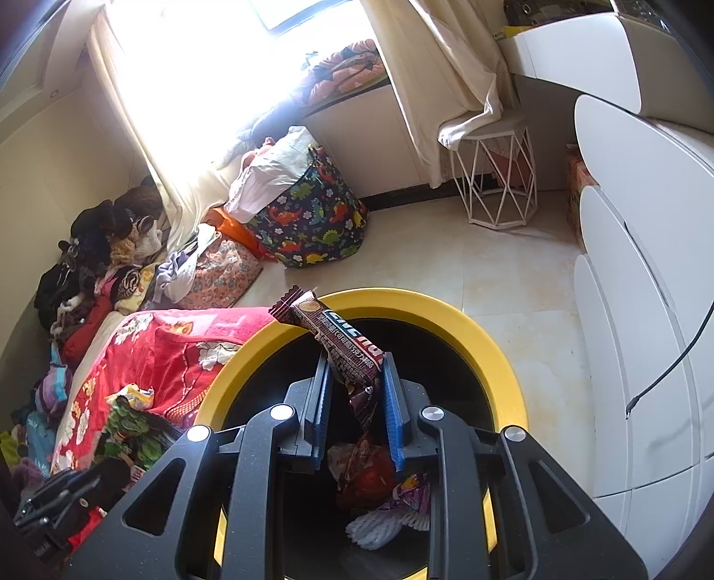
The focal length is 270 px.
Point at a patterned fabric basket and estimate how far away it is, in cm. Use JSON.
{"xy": [316, 222], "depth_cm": 113.9}
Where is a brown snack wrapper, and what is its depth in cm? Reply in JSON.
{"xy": [353, 353], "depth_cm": 11.1}
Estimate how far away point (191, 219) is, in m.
1.484
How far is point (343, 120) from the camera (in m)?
1.130
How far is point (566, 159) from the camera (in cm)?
67.4
